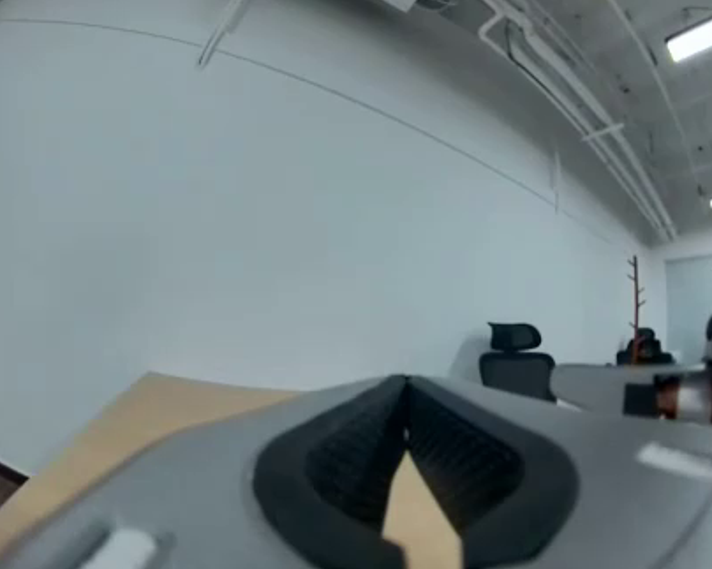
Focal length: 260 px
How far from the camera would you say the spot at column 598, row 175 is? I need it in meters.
Maybe 2.305 meters.

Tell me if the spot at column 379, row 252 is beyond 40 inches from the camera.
Yep

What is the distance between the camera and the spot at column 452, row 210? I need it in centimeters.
Around 136.9 centimeters.

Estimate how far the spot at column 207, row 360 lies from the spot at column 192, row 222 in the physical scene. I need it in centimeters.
Estimated: 50.9 centimeters.

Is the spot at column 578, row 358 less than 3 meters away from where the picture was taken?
Yep

